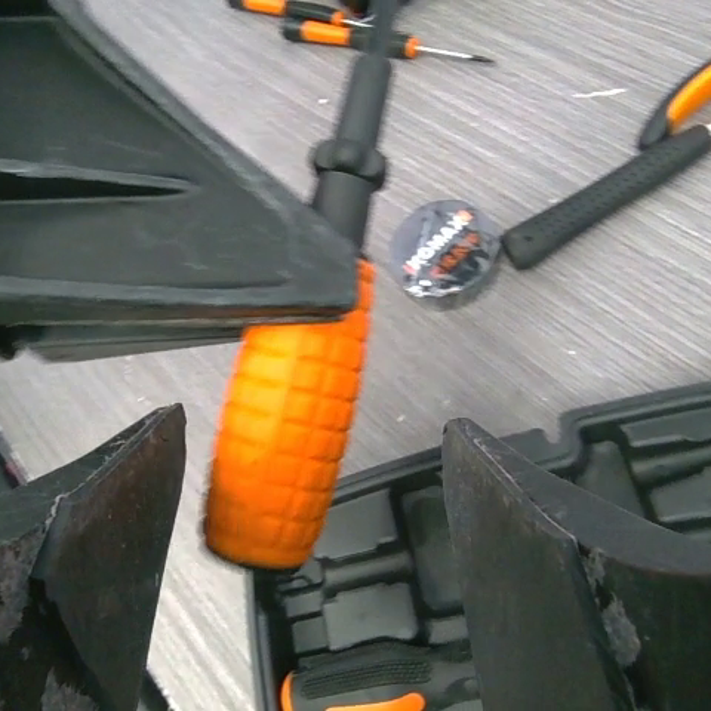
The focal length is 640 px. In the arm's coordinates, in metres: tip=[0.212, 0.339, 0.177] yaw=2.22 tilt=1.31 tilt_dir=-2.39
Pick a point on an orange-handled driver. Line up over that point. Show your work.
Orange-handled driver: pixel (286, 418)
Spot straight below the gripper: (310, 429)
Offset right in the image ≈ 0.006 m, ignoring height (the point only appears left of the landing spot because of the viewpoint)
Offset up in the image ≈ -0.007 m
Image right, in the arm's axes = (cos(yaw), sin(yaw)) = (cos(2.22), sin(2.22)) = (-0.605, 0.797)
Image up, in the arm's axes = (-sin(yaw), cos(yaw)) = (-0.797, -0.605)
Move = offset right × image right + offset up × image up = 0.006 × (-0.605, 0.797) + (-0.007) × (-0.797, -0.605) = (0.002, 0.009) m
Goal = tip + move = (0.212, 0.339) + (0.002, 0.009) = (0.214, 0.348) m
Distance to move = √(0.002² + 0.009²) = 0.009 m
Lined up before moving (within 0.02 m)? 0.009 < 0.02, so yes
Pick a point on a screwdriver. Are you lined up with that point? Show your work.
Screwdriver: pixel (299, 30)
Spot straight below the gripper: (310, 429)
Offset right in the image ≈ -0.062 m
Offset up in the image ≈ 0.311 m
Image right, in the arm's axes = (cos(yaw), sin(yaw)) = (cos(2.22), sin(2.22)) = (-0.605, 0.797)
Image up, in the arm's axes = (-sin(yaw), cos(yaw)) = (-0.797, -0.605)
Move = offset right × image right + offset up × image up = -0.062 × (-0.605, 0.797) + 0.311 × (-0.797, -0.605) = (-0.210, -0.238) m
Goal = tip + move = (0.212, 0.339) + (-0.210, -0.238) = (0.002, 0.101) m
Distance to move = √((-0.210)² + (-0.238)²) = 0.317 m
Lined up (within 0.02 m)? 0.317 ≥ 0.02, so no
